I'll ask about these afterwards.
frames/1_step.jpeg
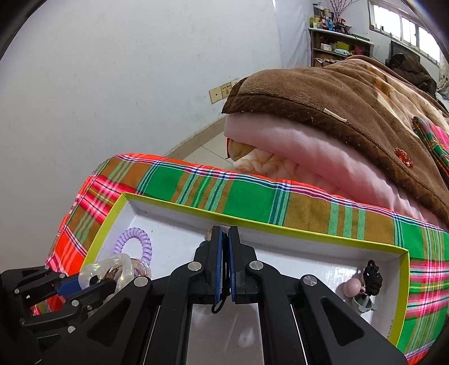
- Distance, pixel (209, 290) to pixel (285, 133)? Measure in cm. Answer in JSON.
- {"value_cm": 24.6}
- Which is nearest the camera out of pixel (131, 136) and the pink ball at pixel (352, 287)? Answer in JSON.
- {"value": "pink ball at pixel (352, 287)"}
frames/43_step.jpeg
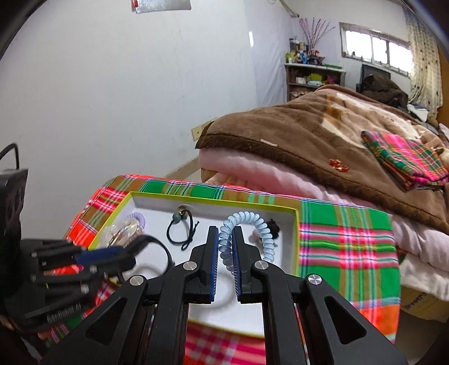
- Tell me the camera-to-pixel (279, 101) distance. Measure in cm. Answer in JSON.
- {"value_cm": 179.4}
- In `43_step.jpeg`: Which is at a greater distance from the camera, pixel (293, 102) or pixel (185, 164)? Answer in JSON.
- {"value": "pixel (185, 164)"}
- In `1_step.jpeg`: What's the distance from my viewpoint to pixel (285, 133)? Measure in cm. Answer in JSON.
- {"value_cm": 24.6}
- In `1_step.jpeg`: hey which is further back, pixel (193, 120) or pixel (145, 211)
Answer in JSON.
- {"value": "pixel (193, 120)"}
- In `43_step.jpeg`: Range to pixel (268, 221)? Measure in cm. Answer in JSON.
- {"value_cm": 21.3}
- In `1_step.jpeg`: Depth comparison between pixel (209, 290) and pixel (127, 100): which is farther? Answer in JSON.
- {"value": "pixel (127, 100)"}
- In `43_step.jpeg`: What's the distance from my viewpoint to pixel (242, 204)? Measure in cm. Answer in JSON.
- {"value_cm": 22.4}
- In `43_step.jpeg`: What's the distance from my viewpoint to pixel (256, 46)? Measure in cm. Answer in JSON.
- {"value_cm": 119.6}
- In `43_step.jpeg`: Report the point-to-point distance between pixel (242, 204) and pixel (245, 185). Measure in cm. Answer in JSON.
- {"value_cm": 19.6}
